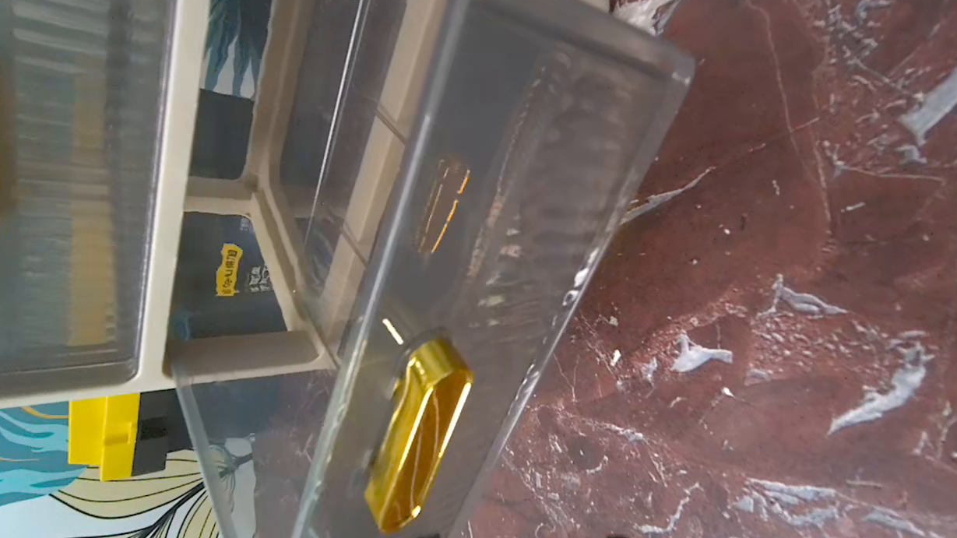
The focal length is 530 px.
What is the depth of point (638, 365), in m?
0.226
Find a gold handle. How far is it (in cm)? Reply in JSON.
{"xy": [417, 435], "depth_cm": 11.6}
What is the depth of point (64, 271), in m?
0.176
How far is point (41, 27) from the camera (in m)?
0.136
